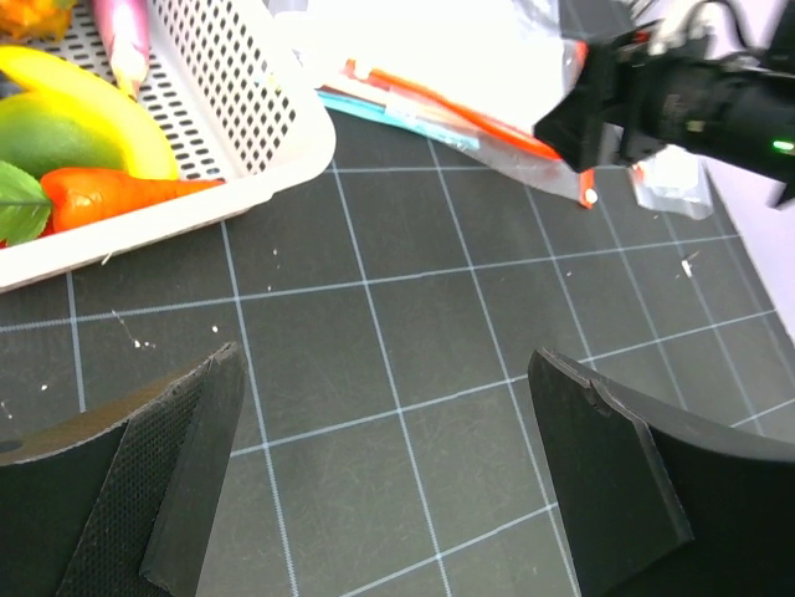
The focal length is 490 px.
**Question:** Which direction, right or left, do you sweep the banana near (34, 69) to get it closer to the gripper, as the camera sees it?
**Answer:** Right

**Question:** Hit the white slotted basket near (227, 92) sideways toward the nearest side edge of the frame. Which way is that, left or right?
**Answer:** Left

